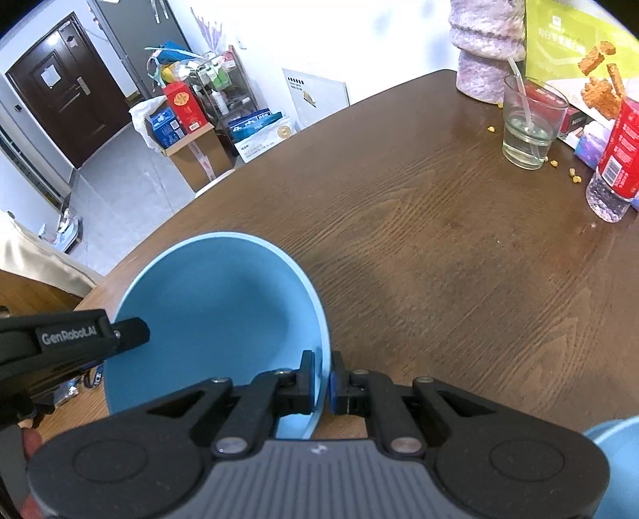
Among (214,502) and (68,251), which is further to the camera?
(68,251)

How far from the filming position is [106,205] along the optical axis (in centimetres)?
207.9

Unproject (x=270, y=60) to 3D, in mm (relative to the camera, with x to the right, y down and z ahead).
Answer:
(-236, -1065, 1079)

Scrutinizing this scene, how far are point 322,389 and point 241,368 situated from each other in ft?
0.346

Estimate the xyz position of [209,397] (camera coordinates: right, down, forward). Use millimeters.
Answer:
(-32, 31, 76)

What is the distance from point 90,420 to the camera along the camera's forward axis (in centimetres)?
26.5

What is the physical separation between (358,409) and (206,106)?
6.109ft

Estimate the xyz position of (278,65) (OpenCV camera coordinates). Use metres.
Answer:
(-0.190, -1.008, 1.060)

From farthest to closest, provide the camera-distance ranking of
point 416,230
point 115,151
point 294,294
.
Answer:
point 115,151, point 416,230, point 294,294

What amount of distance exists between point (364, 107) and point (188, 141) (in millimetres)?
1299

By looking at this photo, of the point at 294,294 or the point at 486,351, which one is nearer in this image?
the point at 294,294

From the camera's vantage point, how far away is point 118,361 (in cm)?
14.5

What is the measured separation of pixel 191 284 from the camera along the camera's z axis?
180 mm

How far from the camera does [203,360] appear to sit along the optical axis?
7.61 inches

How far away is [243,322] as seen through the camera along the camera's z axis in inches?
7.83

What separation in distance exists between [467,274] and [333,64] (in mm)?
923

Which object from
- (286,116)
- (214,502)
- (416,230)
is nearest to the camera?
(214,502)

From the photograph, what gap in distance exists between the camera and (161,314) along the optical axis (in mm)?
175

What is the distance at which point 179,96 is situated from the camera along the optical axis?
1.185m

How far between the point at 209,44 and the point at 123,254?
1.520 meters

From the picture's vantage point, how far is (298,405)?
0.090m

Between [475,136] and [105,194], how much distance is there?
304.4 cm
